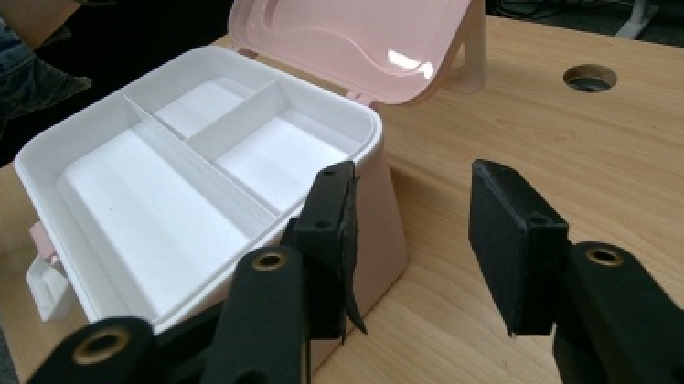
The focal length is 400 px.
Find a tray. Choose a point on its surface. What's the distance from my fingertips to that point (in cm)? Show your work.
Where the fingertips would meet: at (413, 187), depth: about 11.2 cm
Tray: at (178, 174), depth: about 25.4 cm
Forward = object depth - fingertip depth = 25.4 - 11.2 = 14.2 cm
Right of the fingertips: about -13.9 cm
Down from the fingertips: about 0.0 cm
Straight-line distance = sqrt(forward^2 + right^2 + down^2) = sqrt(14.2^2 + (-13.9)^2 + 0.0^2) = 19.9 cm
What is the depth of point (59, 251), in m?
0.184
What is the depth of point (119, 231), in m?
0.229
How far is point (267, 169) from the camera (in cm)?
24.0
